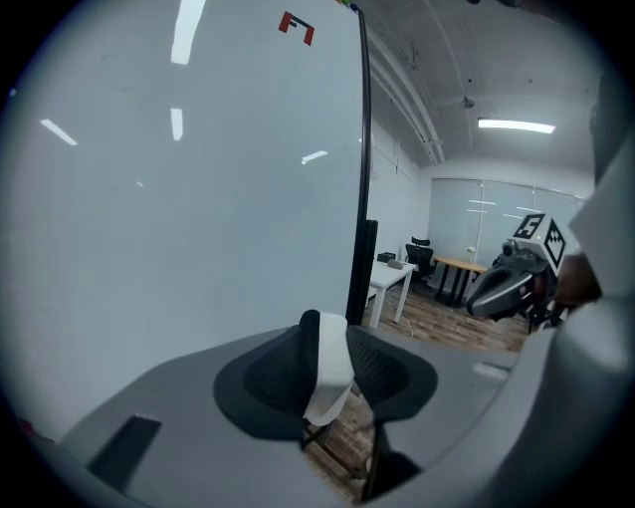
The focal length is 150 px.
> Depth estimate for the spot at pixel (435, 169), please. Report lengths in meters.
2.508
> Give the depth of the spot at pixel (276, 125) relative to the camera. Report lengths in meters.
0.105
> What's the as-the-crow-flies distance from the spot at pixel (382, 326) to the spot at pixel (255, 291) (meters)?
1.905
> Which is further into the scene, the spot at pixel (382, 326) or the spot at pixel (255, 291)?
spot at pixel (382, 326)
